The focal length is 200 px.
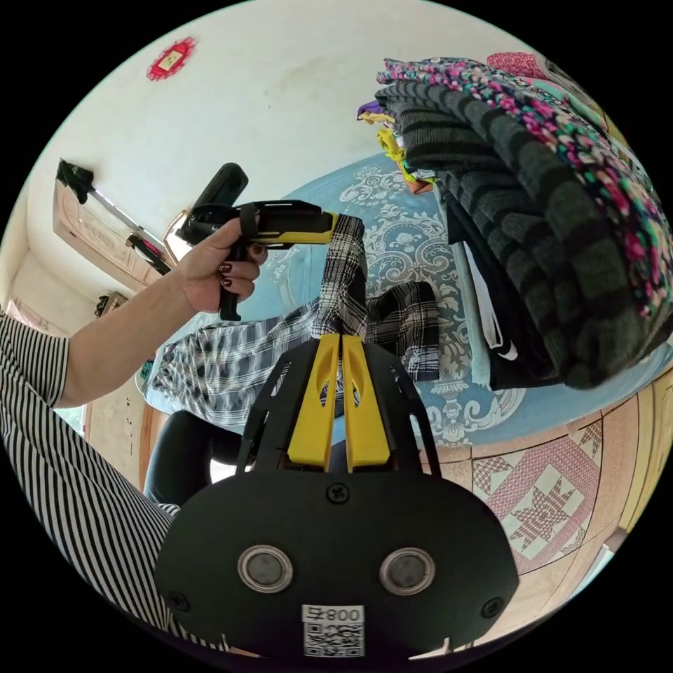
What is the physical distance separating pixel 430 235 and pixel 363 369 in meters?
0.284

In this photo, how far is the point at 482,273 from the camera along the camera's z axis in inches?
5.29

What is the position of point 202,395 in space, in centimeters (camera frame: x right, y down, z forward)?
(-30.6, 11.8, 37.0)

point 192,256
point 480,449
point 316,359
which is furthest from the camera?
point 480,449

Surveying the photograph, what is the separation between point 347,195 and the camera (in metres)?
0.435

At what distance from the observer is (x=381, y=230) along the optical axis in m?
0.318

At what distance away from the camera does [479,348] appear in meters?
0.153

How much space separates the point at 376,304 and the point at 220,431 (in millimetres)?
521

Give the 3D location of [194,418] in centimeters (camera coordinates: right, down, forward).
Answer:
(-37.0, 19.4, 40.0)

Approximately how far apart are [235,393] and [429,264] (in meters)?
0.378

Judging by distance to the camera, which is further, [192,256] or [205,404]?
[205,404]

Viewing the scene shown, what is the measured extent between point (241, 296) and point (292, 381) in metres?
0.151

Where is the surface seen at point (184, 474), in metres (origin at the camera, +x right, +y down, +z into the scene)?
(-0.334, 0.287, 0.285)

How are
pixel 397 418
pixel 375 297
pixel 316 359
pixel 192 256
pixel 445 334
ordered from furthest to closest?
pixel 375 297 > pixel 445 334 > pixel 192 256 > pixel 316 359 > pixel 397 418

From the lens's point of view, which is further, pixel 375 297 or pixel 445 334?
pixel 375 297

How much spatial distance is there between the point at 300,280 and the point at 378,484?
365mm

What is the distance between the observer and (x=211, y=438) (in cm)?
42.2

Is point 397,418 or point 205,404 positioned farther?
point 205,404

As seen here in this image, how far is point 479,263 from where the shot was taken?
136 mm

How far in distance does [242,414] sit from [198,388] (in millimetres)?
192

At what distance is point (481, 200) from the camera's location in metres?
0.079

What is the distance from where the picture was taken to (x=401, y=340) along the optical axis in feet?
0.714

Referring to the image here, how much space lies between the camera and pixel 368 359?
0.098 meters
